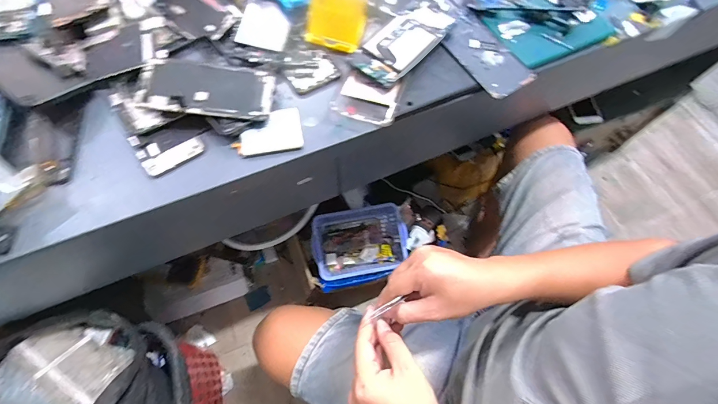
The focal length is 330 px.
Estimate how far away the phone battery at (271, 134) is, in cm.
41.9
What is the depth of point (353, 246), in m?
0.833
